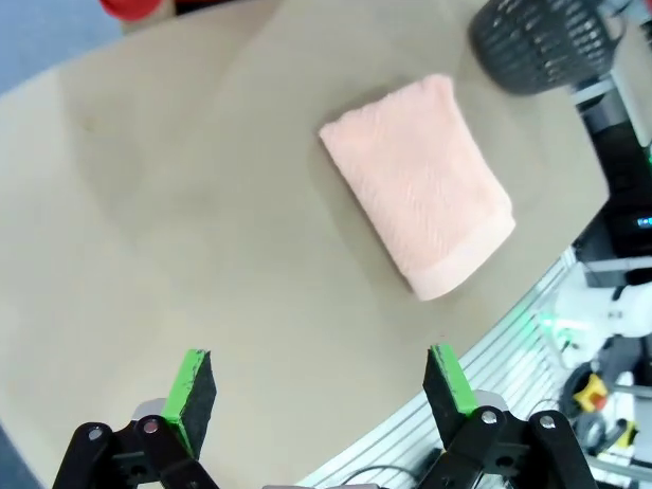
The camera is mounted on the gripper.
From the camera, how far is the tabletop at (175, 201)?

40.4 cm

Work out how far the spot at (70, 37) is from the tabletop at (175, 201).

134.8 cm

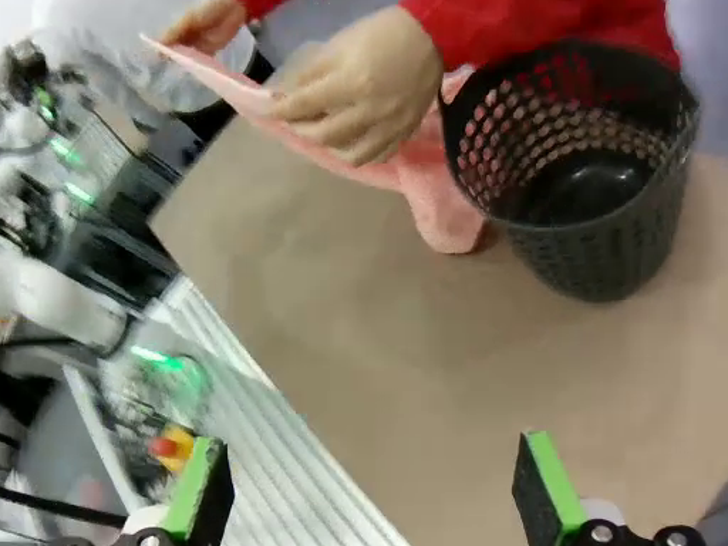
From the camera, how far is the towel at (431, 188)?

67.5 cm

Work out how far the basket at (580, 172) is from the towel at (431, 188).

19.9 cm

